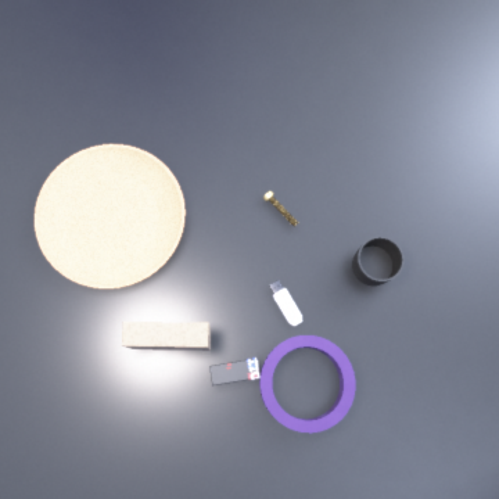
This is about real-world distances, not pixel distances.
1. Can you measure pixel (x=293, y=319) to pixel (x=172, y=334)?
Approximately 0.140 m.
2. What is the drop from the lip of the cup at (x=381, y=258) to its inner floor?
Approximately 0.036 m.
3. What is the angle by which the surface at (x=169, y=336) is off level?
Approximately 0 degrees.
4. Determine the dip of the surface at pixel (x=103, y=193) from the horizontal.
Approximately 0 degrees.
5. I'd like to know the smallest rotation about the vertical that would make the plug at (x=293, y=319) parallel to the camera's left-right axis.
Approximately 60 degrees.
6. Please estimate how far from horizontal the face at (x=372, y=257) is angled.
Approximately 0 degrees.
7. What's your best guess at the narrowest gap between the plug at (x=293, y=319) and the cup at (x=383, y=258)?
Approximately 0.077 m.
